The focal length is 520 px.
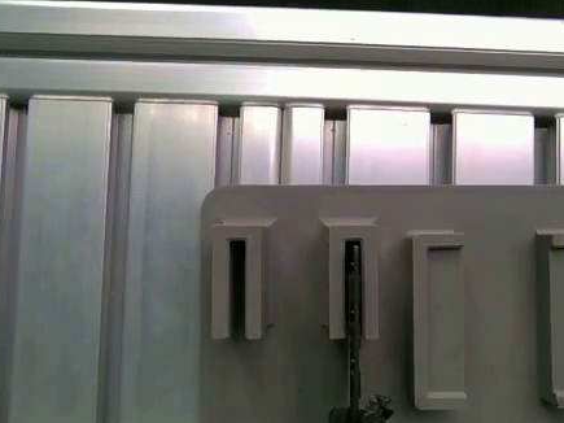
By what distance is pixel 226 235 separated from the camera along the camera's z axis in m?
0.161

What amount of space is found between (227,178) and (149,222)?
3.2cm

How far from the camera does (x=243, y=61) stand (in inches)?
7.59

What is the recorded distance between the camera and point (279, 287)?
0.181 m

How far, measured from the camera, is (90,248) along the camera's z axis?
0.624ft

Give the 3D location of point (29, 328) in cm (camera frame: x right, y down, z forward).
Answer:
(-9.1, 4.2, 19.0)

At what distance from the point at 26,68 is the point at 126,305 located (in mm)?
94

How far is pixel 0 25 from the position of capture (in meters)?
0.193

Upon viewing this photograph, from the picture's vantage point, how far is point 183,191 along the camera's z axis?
19.0 centimetres

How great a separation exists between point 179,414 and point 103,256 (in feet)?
0.206

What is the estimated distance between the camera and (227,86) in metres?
0.190

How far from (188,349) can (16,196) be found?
8.5cm

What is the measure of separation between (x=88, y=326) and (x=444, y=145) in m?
0.146

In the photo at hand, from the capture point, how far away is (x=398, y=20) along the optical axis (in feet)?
0.616

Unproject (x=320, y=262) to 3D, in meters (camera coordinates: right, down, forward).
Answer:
(0.014, 0.018, 0.181)

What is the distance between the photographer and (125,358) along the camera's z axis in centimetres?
18.9

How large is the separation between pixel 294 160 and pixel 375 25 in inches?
2.30

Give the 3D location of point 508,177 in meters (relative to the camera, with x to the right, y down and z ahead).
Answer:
(0.084, -0.013, 0.184)
